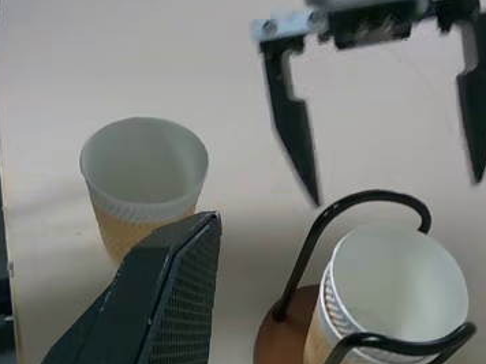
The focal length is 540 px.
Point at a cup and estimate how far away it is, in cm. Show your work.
Position in the image: (142, 164)
Opposite edges: (93, 206), (196, 137)
Apparent size = √((196 - 93)² + (206 - 137)²) = 124 px
Physical size ≈ 7.5 cm
Depth = focal length × physical size / apparent size = 540 × 7.5 / 124 = 32.7 cm
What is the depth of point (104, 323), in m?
0.067
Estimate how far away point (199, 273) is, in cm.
8.8
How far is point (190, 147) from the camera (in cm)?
34.2
